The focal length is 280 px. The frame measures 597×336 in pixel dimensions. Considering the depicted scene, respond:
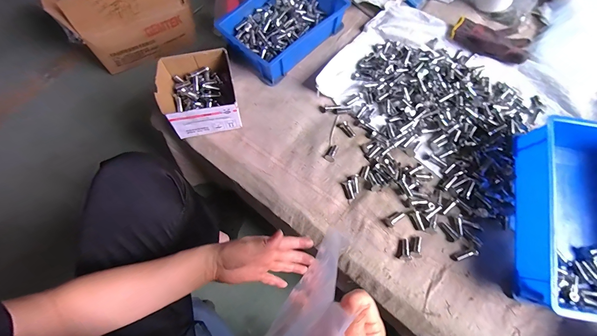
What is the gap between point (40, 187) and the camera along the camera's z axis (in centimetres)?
105.3

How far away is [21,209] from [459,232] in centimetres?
138.9

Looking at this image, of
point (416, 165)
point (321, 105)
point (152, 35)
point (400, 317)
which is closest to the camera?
point (400, 317)

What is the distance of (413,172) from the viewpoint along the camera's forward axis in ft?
1.761

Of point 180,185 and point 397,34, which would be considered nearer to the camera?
point 180,185

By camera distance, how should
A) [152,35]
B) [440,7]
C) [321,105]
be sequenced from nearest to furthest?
[321,105], [440,7], [152,35]

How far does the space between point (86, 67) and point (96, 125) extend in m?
0.233

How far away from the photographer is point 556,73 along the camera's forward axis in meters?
0.640

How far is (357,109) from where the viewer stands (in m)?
0.613

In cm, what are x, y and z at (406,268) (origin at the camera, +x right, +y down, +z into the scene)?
(18.5, 17.2, 48.6)

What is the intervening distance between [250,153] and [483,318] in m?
0.494

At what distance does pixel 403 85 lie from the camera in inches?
24.59

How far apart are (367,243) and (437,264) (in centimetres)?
12.3

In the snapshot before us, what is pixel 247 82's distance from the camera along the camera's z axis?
65.6 cm

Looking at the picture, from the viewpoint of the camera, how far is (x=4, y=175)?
1035 mm

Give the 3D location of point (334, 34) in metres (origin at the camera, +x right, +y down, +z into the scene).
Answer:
(0.088, -0.326, 0.694)

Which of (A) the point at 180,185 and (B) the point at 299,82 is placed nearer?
(A) the point at 180,185

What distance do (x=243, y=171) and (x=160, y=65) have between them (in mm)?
265

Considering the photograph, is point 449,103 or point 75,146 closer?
point 449,103

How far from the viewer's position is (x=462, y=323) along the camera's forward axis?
1.482 ft

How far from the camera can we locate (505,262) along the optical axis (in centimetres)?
48.6

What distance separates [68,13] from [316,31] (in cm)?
80.2

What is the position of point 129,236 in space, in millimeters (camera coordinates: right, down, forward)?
(-248, 101, 418)
